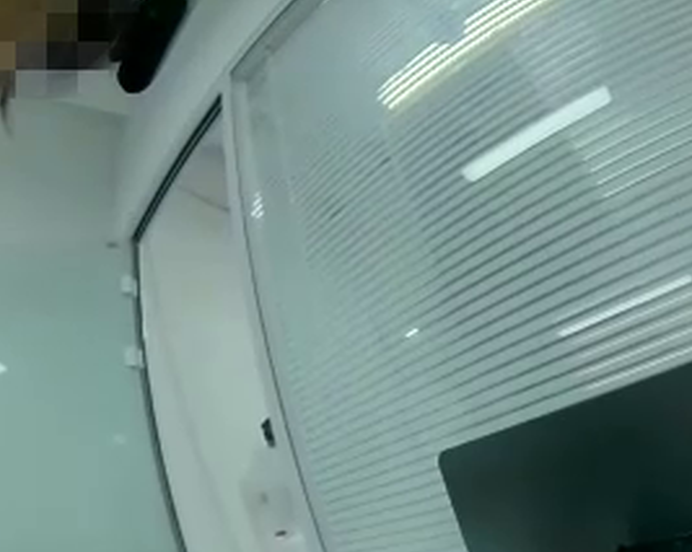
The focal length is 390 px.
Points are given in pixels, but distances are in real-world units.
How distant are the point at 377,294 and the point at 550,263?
309 millimetres

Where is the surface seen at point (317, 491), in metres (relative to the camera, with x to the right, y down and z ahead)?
(-0.077, 0.418, 0.719)

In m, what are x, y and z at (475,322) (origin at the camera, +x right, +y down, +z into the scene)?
(0.185, 0.063, 0.548)

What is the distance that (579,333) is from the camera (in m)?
0.435

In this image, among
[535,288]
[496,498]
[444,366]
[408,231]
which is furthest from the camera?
[408,231]

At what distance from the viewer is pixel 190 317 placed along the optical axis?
1690 millimetres

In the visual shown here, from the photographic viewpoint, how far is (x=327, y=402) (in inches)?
28.95

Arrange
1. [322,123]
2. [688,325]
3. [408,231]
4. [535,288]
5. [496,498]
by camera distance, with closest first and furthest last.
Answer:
[688,325] < [496,498] < [535,288] < [408,231] < [322,123]

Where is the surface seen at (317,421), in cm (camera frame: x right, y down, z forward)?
(-6.5, 27.7, 74.8)

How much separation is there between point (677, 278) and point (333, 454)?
64.4cm

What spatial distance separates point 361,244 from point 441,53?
1.304ft

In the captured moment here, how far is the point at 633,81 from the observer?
0.461m

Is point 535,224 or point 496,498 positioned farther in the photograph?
point 535,224

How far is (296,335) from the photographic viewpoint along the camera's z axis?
840 millimetres

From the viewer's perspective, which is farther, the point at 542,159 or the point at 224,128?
the point at 224,128

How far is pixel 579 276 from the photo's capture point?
0.454 m

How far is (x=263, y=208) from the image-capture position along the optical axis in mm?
1045

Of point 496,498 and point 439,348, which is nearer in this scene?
point 496,498

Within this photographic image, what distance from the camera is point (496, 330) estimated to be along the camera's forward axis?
0.520m

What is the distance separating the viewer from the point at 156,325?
170.2cm

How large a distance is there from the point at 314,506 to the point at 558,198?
71.6 cm

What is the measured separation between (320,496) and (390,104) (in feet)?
2.575

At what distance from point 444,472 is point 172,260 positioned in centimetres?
157.6
